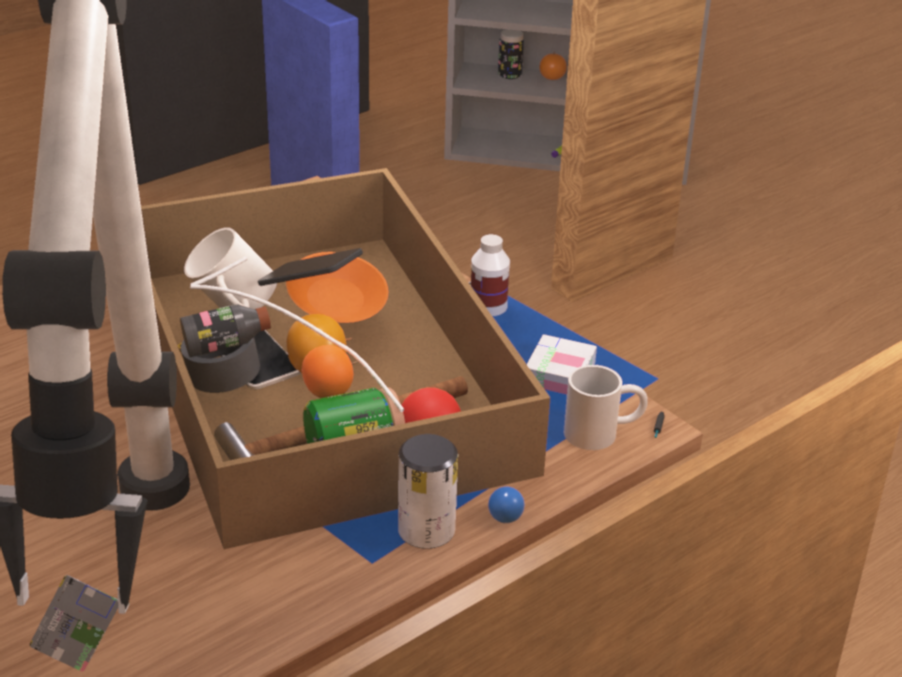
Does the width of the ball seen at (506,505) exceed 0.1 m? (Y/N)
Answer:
N
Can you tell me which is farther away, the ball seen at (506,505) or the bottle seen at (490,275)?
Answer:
the bottle
